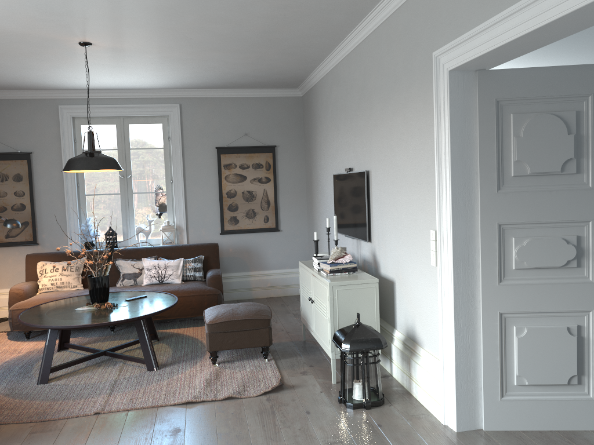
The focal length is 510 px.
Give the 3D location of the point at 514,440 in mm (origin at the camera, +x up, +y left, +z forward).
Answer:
(-1234, -1212, 2869)

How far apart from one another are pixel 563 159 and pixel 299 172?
430 cm

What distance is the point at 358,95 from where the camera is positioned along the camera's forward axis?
450 cm

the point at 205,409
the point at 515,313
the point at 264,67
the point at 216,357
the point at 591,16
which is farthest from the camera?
the point at 264,67

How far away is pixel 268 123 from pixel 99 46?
8.79ft

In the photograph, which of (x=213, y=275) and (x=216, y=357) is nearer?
(x=216, y=357)

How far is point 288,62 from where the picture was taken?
17.4ft

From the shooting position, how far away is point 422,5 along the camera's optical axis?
3166 mm

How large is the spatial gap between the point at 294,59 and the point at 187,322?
9.97 feet

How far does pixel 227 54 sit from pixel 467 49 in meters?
2.81

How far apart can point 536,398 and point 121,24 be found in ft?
12.5

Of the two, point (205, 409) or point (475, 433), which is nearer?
point (475, 433)

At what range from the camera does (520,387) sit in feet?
9.74

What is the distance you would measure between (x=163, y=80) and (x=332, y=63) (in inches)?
80.2

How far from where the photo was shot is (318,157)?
6.09 metres

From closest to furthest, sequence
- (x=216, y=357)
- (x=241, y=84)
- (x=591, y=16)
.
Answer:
(x=591, y=16) → (x=216, y=357) → (x=241, y=84)

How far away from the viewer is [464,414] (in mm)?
2986

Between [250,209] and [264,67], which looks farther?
[250,209]

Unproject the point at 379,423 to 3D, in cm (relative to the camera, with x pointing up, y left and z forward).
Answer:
(-125, -50, 313)

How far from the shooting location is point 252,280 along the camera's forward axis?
268 inches

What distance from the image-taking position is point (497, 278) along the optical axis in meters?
2.92

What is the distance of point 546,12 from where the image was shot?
2.04 m

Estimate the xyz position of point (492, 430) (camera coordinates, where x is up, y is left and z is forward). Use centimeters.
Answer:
(-123, -114, 298)
